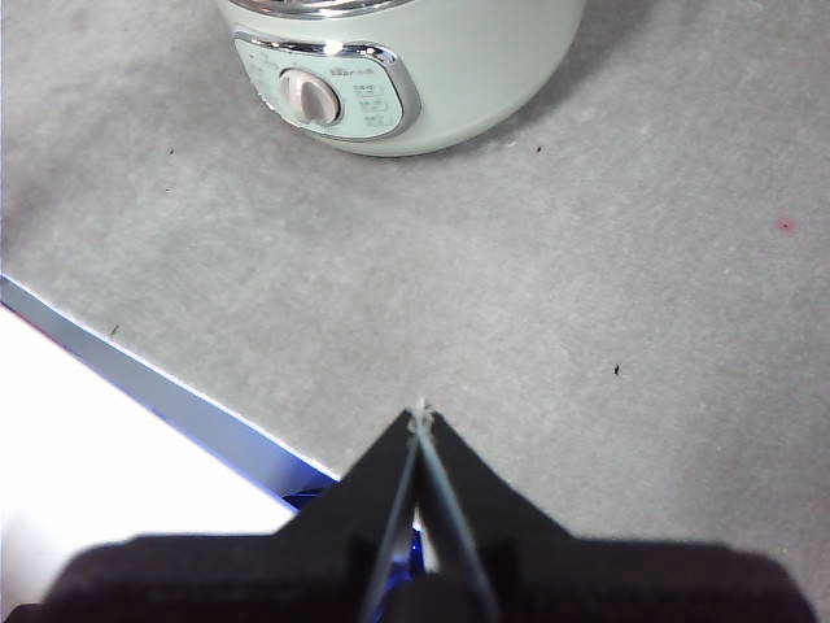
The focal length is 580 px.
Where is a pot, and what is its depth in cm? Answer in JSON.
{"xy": [415, 66], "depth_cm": 32.9}
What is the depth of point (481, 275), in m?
0.376
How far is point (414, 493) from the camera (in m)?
0.113
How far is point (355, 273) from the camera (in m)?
0.398
